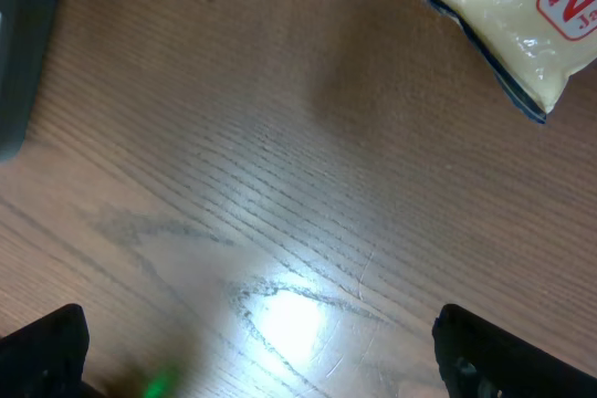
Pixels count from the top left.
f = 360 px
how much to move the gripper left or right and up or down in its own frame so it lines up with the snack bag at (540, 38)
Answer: In gripper coordinates, pointing the fingers straight at the snack bag at (540, 38) calls for a shift of 10.4 cm right and 6.8 cm up.
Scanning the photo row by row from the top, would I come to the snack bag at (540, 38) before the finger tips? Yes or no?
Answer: Yes.
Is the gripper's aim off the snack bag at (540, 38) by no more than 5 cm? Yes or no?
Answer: No
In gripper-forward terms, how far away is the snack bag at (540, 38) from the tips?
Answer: To be level with the snack bag at (540, 38), the gripper must still advance 7.2 cm.
